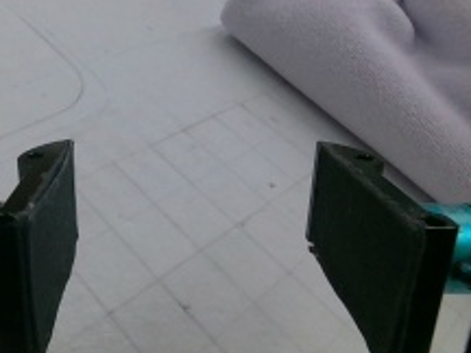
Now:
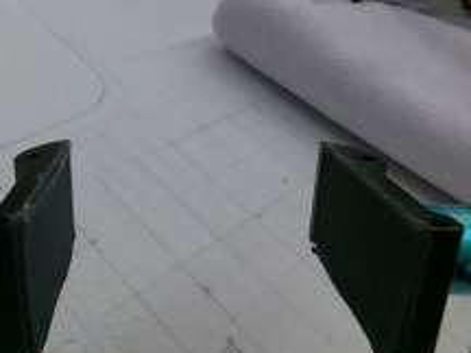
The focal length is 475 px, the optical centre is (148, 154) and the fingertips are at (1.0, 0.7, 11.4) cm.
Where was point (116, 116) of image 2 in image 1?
[94, 116]
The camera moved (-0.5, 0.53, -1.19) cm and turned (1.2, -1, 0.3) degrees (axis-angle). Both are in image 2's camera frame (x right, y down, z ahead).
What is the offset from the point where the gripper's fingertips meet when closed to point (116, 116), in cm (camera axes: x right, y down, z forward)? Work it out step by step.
In image 1: (94, 116)
Lens distortion: small
With the camera's turn undone = (94, 116) rotated by (-1.2, 1, -0.3) degrees = (102, 126)
Disparity in x = 102 - 116 = -14 px
Pixels from centre = 102 - 148 = -46 px
Depth = (focal length * move right - pixels from centre * move ahead) / disparity = (475 * (-0.5) - (-46) * (-1.19)) / (-14) = (-237.5 - 54.74) / (-14) = -292.24 / (-14) = 20.9 cm
Right of the camera = (x - centre x) * depth / focal length = (116 - 148) * 20.9 / 475 = -1.4 cm
Down from the camera = (y - centre y) * depth / focal length = (116 - 154) * 20.9 / 475 = -1.7 cm
From the fingertips = (right, down, depth) - fingertips = (-1.4, -1.7, 20.9) - (1.0, 0.7, 11.4) = (-2.4, -2.4, 9.5) cm
Is that point where the fingertips would close? no
